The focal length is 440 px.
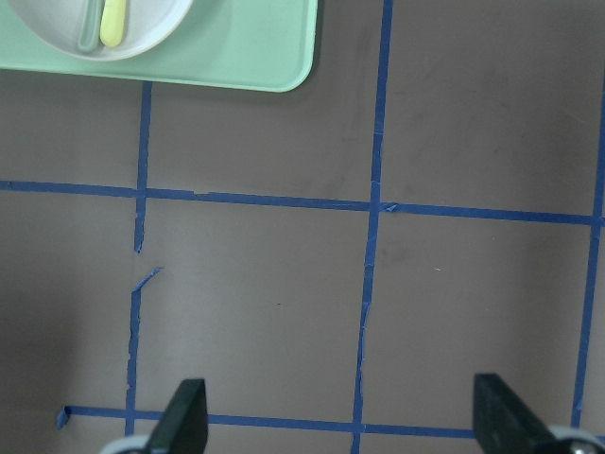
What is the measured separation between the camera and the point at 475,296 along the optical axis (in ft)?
1.53

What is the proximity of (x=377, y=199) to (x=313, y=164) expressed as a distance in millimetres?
76

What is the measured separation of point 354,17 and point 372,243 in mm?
233

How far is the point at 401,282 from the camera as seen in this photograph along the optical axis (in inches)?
18.26

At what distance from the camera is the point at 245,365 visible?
18.39 inches

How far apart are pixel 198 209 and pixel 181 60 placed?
15.4 cm

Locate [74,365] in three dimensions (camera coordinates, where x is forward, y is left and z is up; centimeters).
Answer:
(46.5, 24.4, -14.6)

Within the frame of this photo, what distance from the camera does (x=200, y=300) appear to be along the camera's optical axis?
463 millimetres

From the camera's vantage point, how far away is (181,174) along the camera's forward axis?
1.496ft

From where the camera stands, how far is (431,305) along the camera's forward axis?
18.32 inches

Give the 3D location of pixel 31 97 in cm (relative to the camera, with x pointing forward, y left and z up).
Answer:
(45.1, 28.1, 13.5)

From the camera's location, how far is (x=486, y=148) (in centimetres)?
45.7

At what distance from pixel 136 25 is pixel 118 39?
25 mm

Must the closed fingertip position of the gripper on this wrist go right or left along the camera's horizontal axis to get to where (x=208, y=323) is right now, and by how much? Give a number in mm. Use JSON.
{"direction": "left", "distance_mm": 113}

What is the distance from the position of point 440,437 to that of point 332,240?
0.24m

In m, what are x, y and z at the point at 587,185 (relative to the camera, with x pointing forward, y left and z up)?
(0.460, -0.298, 0.045)

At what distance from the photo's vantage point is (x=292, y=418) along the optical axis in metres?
0.47

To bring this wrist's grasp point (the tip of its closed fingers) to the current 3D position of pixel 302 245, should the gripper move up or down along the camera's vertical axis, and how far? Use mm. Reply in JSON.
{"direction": "up", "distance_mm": 40}

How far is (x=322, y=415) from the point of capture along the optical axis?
0.47 m

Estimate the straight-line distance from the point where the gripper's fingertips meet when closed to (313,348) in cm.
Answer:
31.4

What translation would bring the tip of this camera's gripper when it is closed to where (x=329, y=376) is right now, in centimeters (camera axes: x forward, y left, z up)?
(30.8, -1.5, -10.1)

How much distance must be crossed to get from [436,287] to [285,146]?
21.7cm
